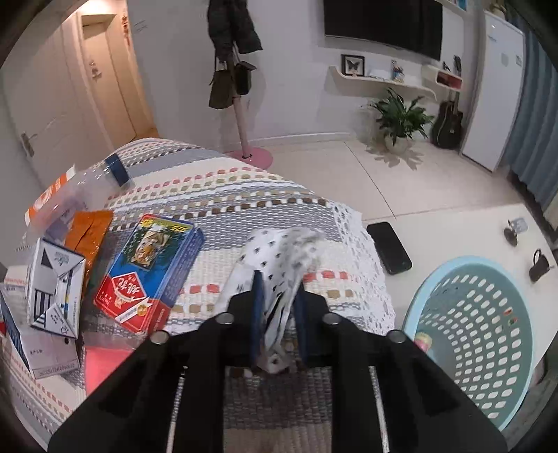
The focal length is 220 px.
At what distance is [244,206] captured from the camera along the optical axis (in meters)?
0.176

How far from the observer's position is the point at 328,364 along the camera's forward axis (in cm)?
6.5

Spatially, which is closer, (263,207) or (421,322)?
(263,207)

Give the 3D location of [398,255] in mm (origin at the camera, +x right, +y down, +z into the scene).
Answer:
(311, 75, 493)

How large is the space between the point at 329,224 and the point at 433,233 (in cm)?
57.3

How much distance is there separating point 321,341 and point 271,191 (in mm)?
139

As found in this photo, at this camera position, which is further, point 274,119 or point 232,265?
point 274,119

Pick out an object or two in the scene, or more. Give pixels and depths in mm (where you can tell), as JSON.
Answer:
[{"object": "phone", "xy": [389, 247], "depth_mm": 510}, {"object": "white carton", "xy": [56, 289]}, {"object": "crumpled white dotted paper wrapper", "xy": [279, 254], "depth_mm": 125}, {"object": "light blue perforated basket", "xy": [478, 335]}, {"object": "orange packet", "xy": [89, 233]}]

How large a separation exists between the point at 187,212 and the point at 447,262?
0.299 meters

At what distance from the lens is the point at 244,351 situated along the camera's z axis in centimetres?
6.4

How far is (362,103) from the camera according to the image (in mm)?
1446

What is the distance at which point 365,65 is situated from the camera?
3.928ft

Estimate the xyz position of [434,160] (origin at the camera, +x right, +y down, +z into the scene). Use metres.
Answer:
(1.389, -0.589, 1.483)

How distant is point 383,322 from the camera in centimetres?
13.4

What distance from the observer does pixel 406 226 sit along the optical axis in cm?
56.4

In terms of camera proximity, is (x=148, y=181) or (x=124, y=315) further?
(x=148, y=181)

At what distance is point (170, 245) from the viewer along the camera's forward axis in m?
0.134

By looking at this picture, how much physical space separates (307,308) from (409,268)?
0.500 m
